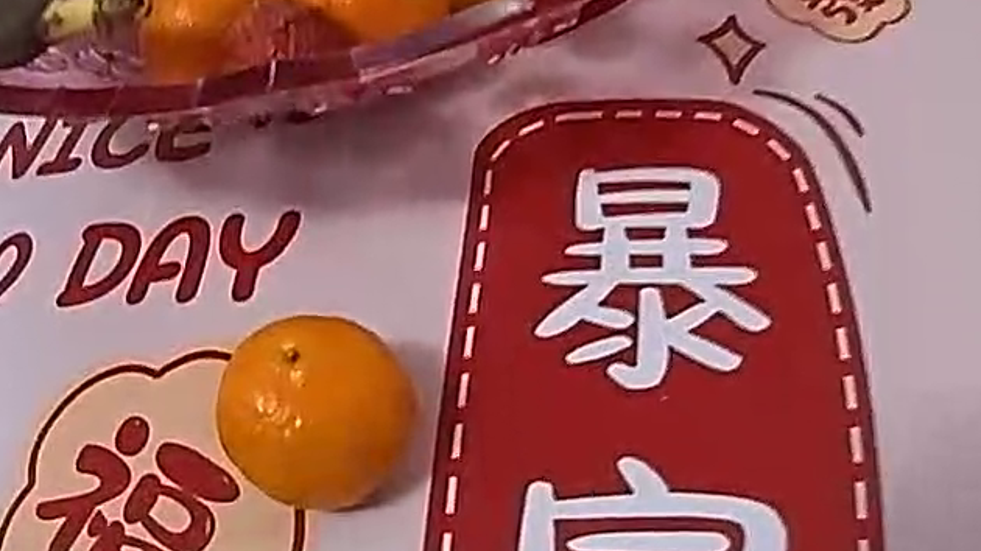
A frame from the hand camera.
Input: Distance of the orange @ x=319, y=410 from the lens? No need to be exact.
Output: 0.18 metres
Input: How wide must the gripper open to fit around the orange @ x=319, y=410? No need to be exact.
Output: 0.04 metres
